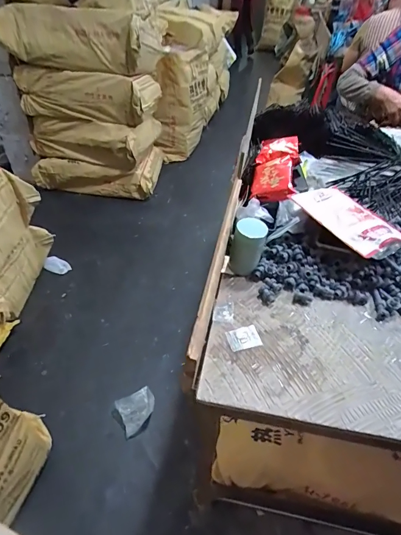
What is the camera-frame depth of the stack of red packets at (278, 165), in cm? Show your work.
Edges: (278, 138), (271, 202)
Actual span across the line of sight: about 16.9 cm
Span in the image = sqrt((278 - 271)^2 + (202 - 138)^2) = 64 px
Focal length: about 340 px
Distance from the camera = focal length * actual span / span in the image = 340 * 16.9 / 64 = 89.8 cm
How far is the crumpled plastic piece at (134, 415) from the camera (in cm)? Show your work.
Edges: (115, 411), (152, 393)
Actual span across the line of sight: about 15.6 cm
Span in the image = sqrt((152 - 115)^2 + (411 - 393)^2) = 41 px
Distance from the camera = focal length * actual span / span in the image = 340 * 15.6 / 41 = 129.4 cm
